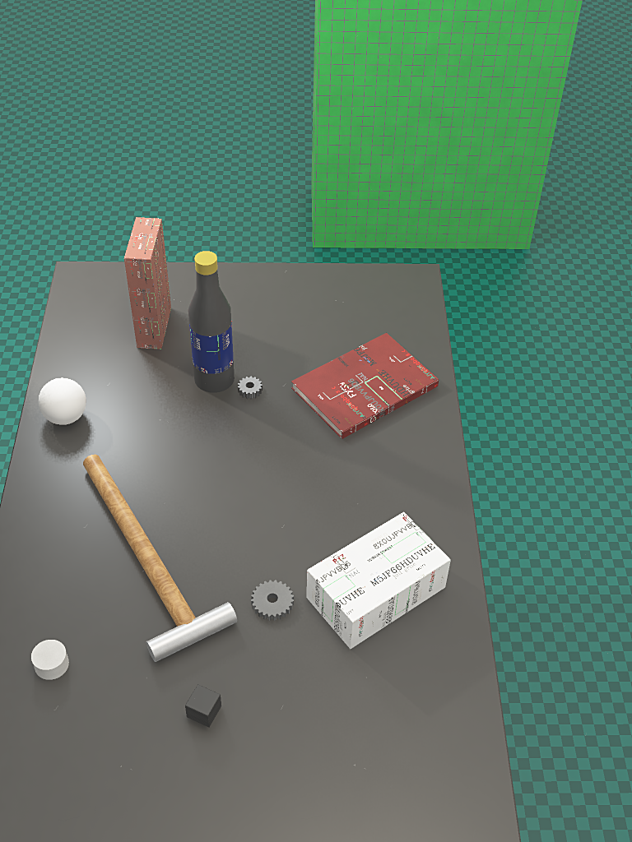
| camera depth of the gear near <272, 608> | 1.33 metres |
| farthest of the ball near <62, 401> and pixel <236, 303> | Pixel <236, 303> |
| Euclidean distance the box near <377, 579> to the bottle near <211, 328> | 0.44 metres |
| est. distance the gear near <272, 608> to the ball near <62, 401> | 0.43 metres |
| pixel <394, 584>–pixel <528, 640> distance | 0.90 metres |
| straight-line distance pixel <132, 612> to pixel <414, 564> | 0.36 metres |
